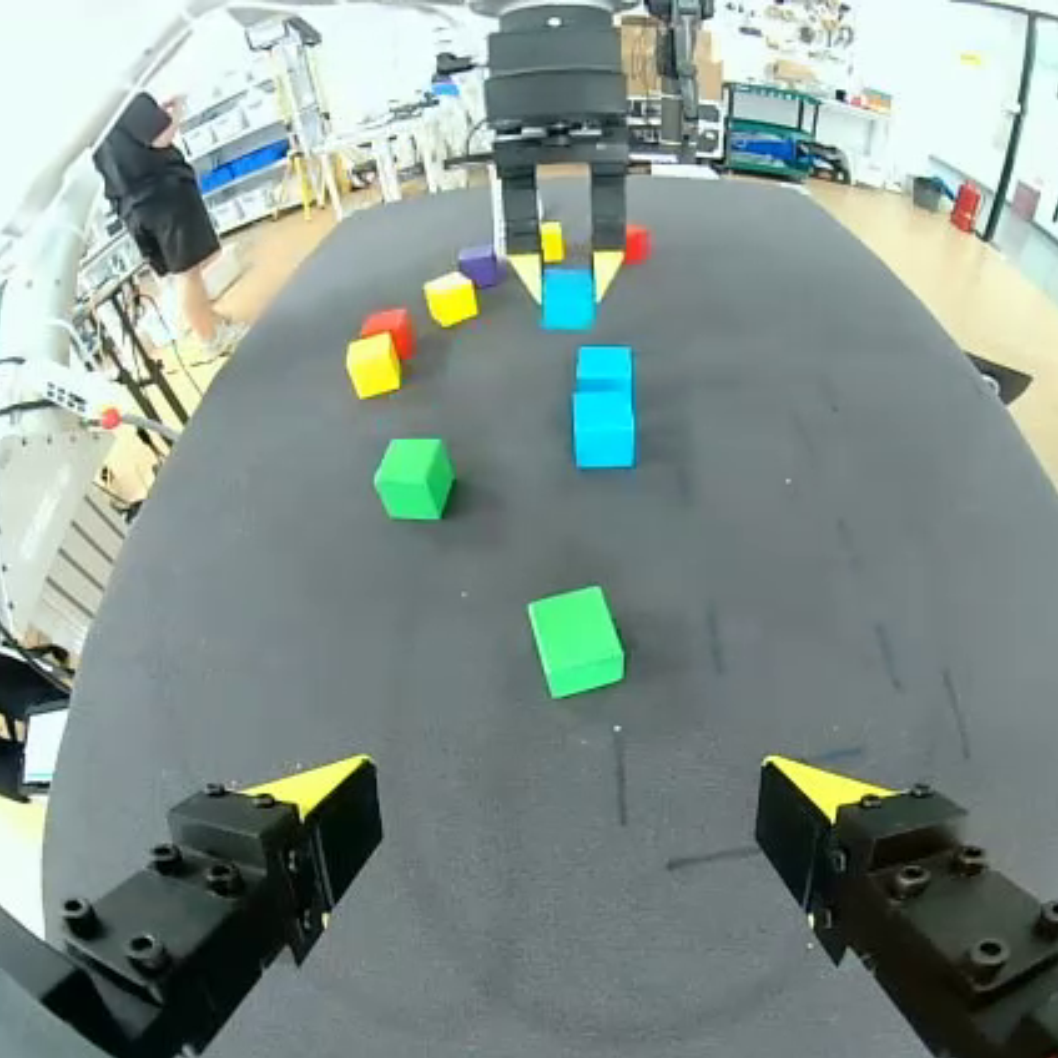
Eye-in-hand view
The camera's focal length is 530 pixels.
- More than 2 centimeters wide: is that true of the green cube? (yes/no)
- yes
